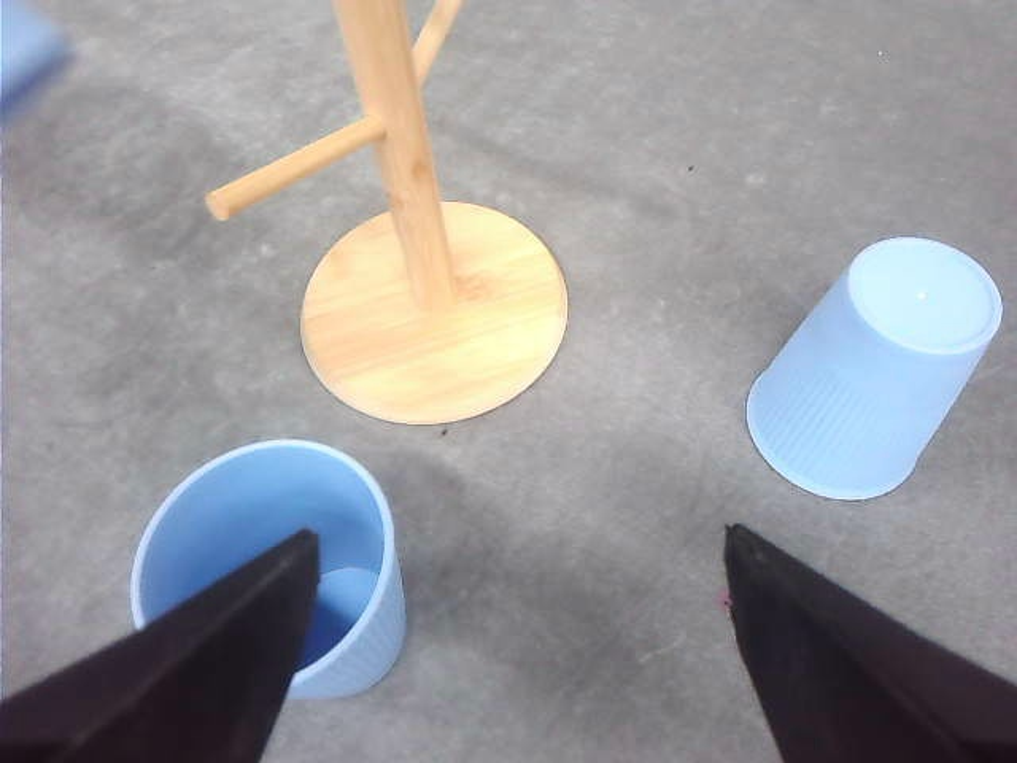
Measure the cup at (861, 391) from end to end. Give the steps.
Actual size ≈ 12.4 cm
Endpoints: (790, 479), (969, 258)
Size in pixels = sqrt((969 - 790)^2 + (479 - 258)^2) = 284 px
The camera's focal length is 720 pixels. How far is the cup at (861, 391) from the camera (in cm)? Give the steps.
Depth = focal length * actual size / size in pixels = 720 * 12.4 / 284 = 31.4 cm
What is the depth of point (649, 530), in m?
0.342
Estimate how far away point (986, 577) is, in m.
0.326
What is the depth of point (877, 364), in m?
0.277
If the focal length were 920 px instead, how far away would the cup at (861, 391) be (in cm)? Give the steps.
Depth = focal length * actual size / size in pixels = 920 * 12.4 / 284 = 40.2 cm
